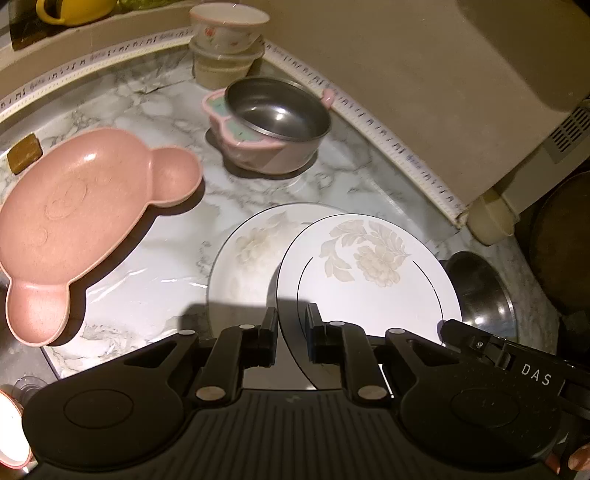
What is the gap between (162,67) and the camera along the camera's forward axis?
13.36 inches

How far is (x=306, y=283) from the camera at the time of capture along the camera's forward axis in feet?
0.594

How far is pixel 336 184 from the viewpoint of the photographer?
352mm

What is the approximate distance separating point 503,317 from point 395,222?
0.217 metres

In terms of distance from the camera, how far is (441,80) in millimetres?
244

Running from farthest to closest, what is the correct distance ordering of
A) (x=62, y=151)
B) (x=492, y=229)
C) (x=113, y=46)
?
(x=492, y=229) → (x=113, y=46) → (x=62, y=151)

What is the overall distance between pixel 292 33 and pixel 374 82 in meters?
0.151

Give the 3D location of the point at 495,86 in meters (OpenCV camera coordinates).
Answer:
(0.221, -0.173, 0.202)

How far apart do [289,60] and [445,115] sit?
24.5cm

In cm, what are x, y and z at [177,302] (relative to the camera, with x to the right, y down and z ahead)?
(-9.9, 4.9, 22.3)

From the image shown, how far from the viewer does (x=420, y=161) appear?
12.88 inches

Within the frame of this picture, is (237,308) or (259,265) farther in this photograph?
(259,265)

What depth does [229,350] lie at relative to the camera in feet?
0.270

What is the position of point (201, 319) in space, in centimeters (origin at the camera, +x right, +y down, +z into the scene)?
(-7.7, 6.3, 22.5)

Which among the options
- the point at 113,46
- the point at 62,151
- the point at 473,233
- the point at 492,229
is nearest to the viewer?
the point at 62,151

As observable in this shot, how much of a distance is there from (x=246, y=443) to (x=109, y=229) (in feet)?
0.828

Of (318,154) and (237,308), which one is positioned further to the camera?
(318,154)

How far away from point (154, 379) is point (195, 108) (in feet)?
1.216

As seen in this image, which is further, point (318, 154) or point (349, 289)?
point (318, 154)

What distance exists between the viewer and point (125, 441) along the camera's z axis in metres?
0.038

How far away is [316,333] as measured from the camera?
110 millimetres

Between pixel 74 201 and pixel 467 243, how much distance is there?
0.559 m

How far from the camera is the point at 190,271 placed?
0.239 m
